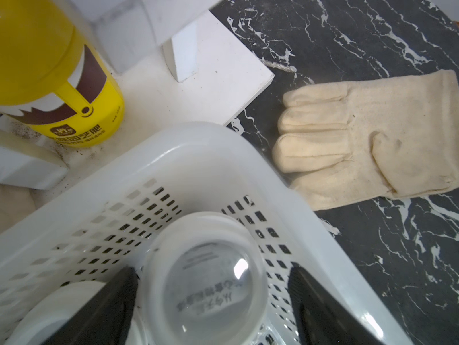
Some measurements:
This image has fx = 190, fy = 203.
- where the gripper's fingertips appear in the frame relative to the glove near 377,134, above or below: below
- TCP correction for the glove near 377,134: right by 18 centimeters, then up by 2 centimeters
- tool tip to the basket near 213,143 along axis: 3 centimeters
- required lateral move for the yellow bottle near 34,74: left
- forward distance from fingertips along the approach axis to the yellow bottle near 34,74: 4 centimeters
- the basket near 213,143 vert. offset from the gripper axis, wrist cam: up by 5 centimeters
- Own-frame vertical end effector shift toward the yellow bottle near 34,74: up
